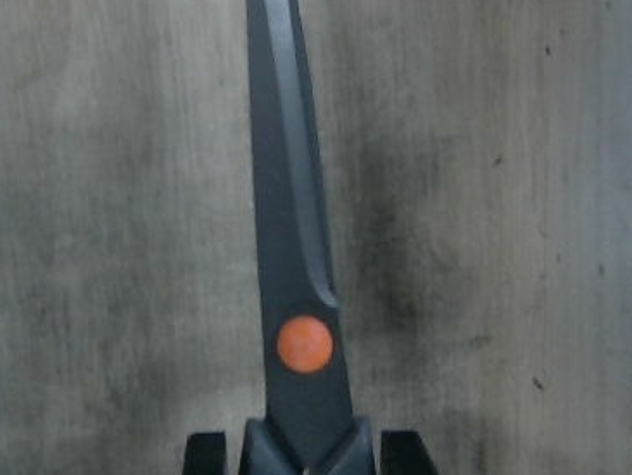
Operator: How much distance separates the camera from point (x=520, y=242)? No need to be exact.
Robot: 19 cm.
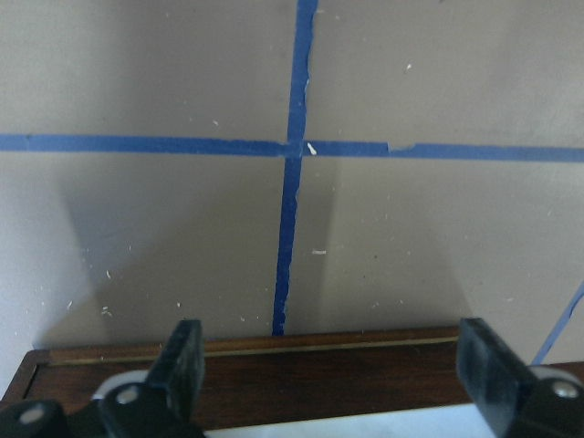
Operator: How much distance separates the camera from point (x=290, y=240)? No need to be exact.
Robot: 28 cm.
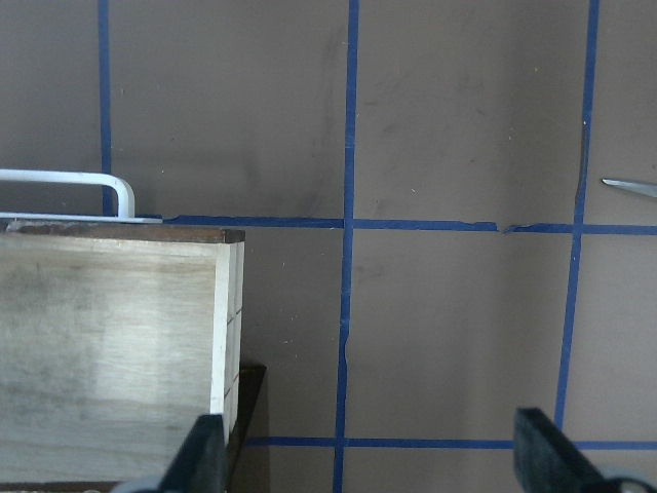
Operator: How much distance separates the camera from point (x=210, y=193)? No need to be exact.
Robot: 48 cm.
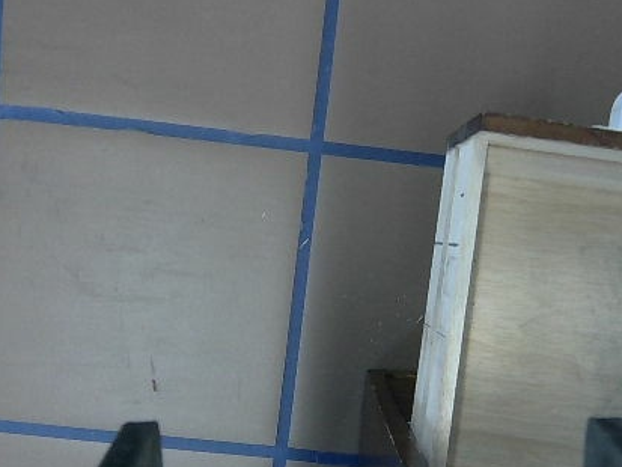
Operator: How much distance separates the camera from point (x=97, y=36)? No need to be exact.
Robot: 52 cm.
